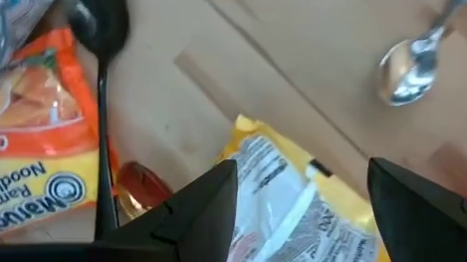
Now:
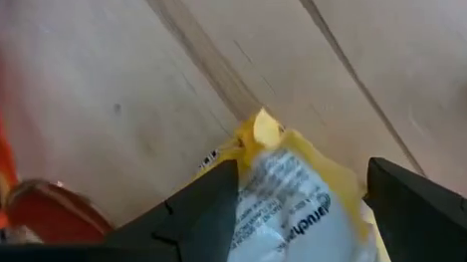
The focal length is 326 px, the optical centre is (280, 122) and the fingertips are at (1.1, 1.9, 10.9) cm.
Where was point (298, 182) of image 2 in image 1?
[266, 152]
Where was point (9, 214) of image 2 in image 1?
[118, 187]
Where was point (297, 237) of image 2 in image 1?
[264, 186]
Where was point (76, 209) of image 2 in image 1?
[151, 177]
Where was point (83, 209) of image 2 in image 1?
[154, 177]
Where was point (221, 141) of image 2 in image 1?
[224, 138]
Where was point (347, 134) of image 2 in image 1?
[295, 120]
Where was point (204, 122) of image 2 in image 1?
[214, 127]
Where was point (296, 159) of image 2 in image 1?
[264, 139]
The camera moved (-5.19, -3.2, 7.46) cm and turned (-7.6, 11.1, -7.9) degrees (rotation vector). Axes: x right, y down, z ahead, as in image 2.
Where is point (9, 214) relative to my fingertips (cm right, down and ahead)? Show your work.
Same point in image 1: (118, 187)
Lens distortion: small
Without the rotation = (118, 187) rotated by (7.6, -11.1, 7.9) degrees = (27, 118)
Disparity in y = 118 - 214 = -96 px
Pixels from centre = 118 - 122 = -4 px
Depth = (focal length × move down - pixels from centre × move ahead) / disparity = (326 × (-3.2) - (-4) × 7.46) / (-96) = (-1043.2 - (-29.84)) / (-96) = -1013.36 / (-96) = 10.6 cm
Right of the camera ≈ -9.0 cm
Down from the camera ≈ 3.0 cm
From the fingertips = (right, down, depth) - fingertips = (-9.0, 3.0, 10.6) - (1.1, 1.9, 10.9) = (-10.1, 1.1, -0.3) cm
Would the fingertips close on that exact spot? no
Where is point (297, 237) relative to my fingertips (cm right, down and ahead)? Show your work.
Same point in image 1: (264, 186)
Lens distortion: small
Without the rotation = (264, 186) rotated by (7.6, -11.1, 7.9) degrees = (194, 136)
Disparity in x = 194 - 297 = -103 px
Pixels from centre = 194 - 280 = -86 px
Depth = (focal length × move right - pixels from centre × move ahead) / disparity = (326 × (-5.19) - (-86) × 7.46) / (-103) = (-1691.94 - (-641.56)) / (-103) = -1050.38 / (-103) = 10.2 cm
Right of the camera = (x - centre x) × depth / focal length = (297 - 280) × 10.2 / 326 = 0.5 cm
Down from the camera = (y - centre y) × depth / focal length = (237 - 122) × 10.2 / 326 = 3.6 cm
From the fingertips = (right, down, depth) - fingertips = (0.5, 3.6, 10.2) - (1.1, 1.9, 10.9) = (-0.6, 1.7, -0.7) cm
Would the fingertips close on that exact spot? maybe
